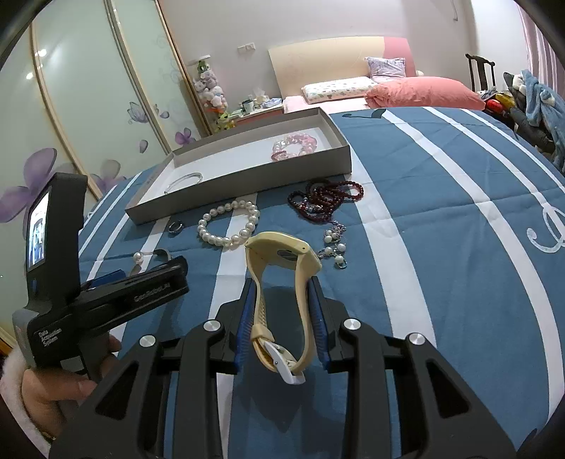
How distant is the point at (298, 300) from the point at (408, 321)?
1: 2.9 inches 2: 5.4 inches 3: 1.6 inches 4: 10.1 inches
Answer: 1
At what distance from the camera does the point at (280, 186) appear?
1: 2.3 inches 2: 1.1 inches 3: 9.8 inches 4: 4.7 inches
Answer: 3
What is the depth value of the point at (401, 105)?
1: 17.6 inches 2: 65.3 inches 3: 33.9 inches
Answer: 3
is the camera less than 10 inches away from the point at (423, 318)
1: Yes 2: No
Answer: 1
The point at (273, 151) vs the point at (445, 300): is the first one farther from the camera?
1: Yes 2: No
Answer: 1
